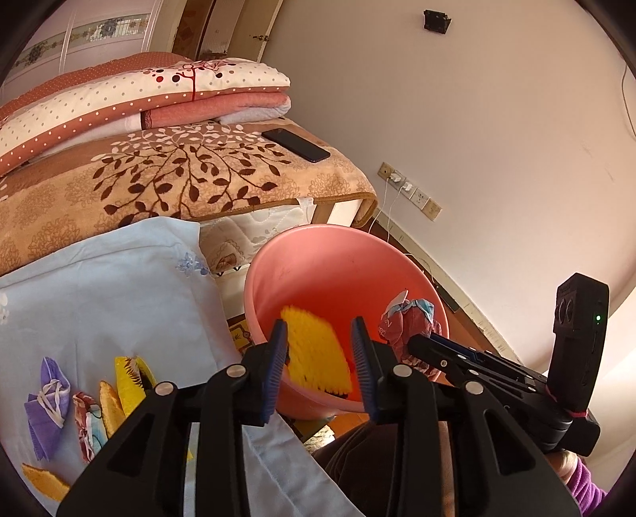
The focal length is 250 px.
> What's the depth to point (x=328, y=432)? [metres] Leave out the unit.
0.492
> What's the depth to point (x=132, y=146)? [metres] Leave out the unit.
0.309
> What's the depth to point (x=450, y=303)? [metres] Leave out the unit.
1.115
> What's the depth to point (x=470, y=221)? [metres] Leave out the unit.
1.021
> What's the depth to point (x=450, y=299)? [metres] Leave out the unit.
1.143
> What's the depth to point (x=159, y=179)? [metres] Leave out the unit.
0.290
